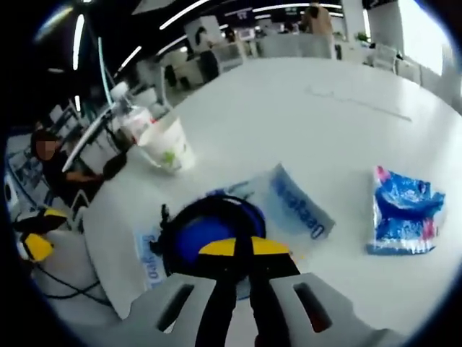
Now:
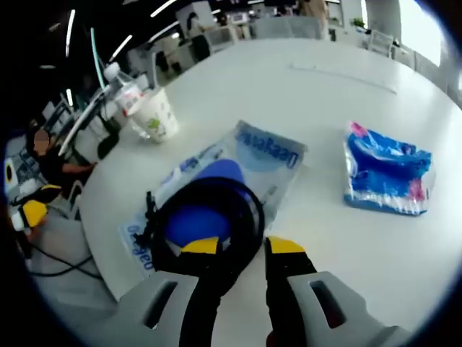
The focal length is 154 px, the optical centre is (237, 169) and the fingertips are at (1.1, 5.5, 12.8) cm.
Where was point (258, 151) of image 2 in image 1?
[288, 207]
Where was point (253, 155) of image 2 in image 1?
[282, 208]
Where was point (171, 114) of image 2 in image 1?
[187, 146]
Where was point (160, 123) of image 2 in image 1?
[175, 157]
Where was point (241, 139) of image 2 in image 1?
[275, 187]
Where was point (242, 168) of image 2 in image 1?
[268, 219]
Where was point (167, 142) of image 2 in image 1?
[182, 175]
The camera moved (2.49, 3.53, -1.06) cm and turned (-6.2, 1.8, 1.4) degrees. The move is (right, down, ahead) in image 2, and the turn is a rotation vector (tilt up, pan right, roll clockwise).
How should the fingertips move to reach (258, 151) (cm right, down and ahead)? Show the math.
In image 1: (288, 207)
Lens distortion: small
Corrected for the turn = (288, 207) rotated by (6.2, -1.8, -1.4) degrees = (282, 188)
Shift in y = 188 - 151 = 37 px
Pixels from centre = 188 - 169 = 19 px
Depth = (focal length × move down - pixels from centre × move ahead) / shift = (154 × 3.53 - 19 × (-1.06)) / 37 = (543.62 - (-20.14)) / 37 = 563.76 / 37 = 15.2 cm
Right of the camera = (x - centre x) × depth / focal length = (258 - 237) × 15.2 / 154 = 2.1 cm
Down from the camera = (y - centre y) × depth / focal length = (151 - 169) × 15.2 / 154 = -1.8 cm
Offset = (right, down, depth) - fingertips = (2.1, -1.8, 15.2) - (1.1, 5.5, 12.8) = (1.0, -7.3, 2.4) cm
Between the fingers? no
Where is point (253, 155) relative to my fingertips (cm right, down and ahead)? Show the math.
In image 1: (282, 208)
Lens distortion: small
Corrected for the turn = (282, 208) rotated by (6.2, -1.8, -1.4) degrees = (277, 189)
Shift in y = 189 - 155 = 34 px
Pixels from centre = 189 - 169 = 20 px
Depth = (focal length × move down - pixels from centre × move ahead) / shift = (154 × 3.53 - 20 × (-1.06)) / 34 = (543.62 - (-21.2)) / 34 = 564.82 / 34 = 16.6 cm
Right of the camera = (x - centre x) × depth / focal length = (253 - 237) × 16.6 / 154 = 1.7 cm
Down from the camera = (y - centre y) × depth / focal length = (155 - 169) × 16.6 / 154 = -1.5 cm
Offset = (right, down, depth) - fingertips = (1.7, -1.5, 16.6) - (1.1, 5.5, 12.8) = (0.6, -7.0, 3.8) cm
Between the fingers? no
